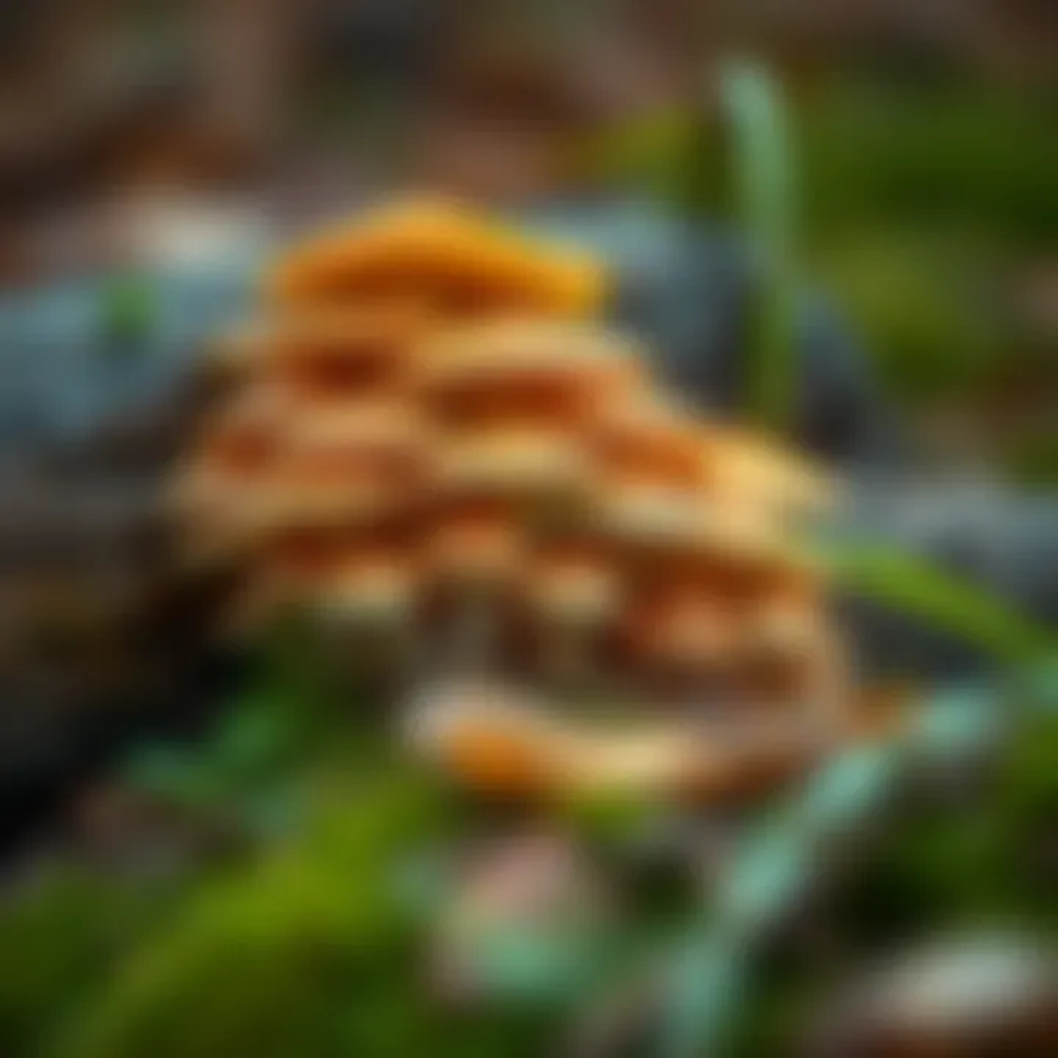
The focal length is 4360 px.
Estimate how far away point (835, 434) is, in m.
0.693
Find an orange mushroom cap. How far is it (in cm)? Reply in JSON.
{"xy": [438, 263], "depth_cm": 55.2}
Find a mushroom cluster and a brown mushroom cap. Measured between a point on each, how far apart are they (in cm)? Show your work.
Mushroom cluster: at (507, 492), depth ≈ 52.6 cm
Brown mushroom cap: at (523, 373), depth ≈ 53.7 cm
Offset in the image plane ≈ 1.5 cm
Depth offset = 53.7 - 52.6 = 1.1 cm
Straight-line distance = √(offset in the image plane² + depth offset²) = √(1.5² + 1.1²) = 1.9 cm
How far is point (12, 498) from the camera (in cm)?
58.2
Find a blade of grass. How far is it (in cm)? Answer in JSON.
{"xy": [764, 232], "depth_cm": 61.5}
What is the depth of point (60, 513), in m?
0.581
